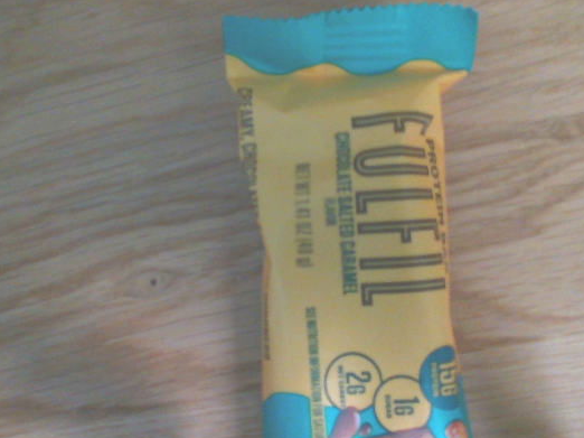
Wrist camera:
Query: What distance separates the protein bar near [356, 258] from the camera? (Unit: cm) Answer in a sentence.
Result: I'd say 14.8 cm.
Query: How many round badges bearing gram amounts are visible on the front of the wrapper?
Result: There are three such badges visible.
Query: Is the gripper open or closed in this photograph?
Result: That cannot be determined, as no part of the gripper is clearly visible.
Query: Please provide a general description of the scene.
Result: A wrapped Fulfil bar in yellow and turquoise packaging lies on a light wood-grain surface. The wrapper identifies the flavor as chocolate salted caramel, and its lower end extends beyond the frame. The image is somewhat blurry.
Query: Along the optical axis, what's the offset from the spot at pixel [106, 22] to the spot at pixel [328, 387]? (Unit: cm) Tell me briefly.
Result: Roughly -2.5 cm.
